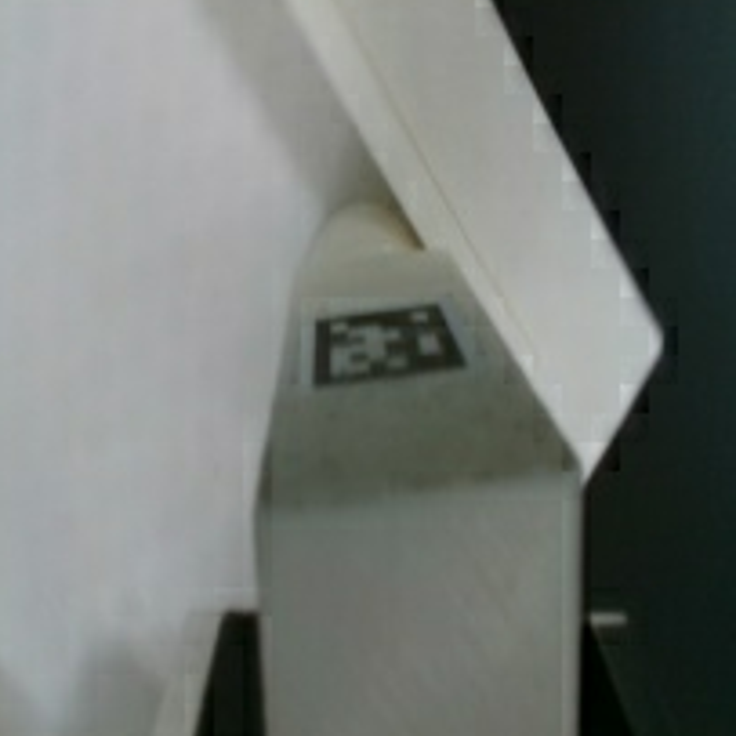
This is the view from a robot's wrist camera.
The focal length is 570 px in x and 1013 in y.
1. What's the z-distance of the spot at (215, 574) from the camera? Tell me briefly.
6.0 inches or so.
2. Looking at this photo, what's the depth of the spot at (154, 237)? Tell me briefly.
5.4 inches, roughly.
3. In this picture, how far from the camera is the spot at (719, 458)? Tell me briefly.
Maybe 6.4 inches.
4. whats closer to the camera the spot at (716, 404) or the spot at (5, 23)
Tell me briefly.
The spot at (5, 23), I think.
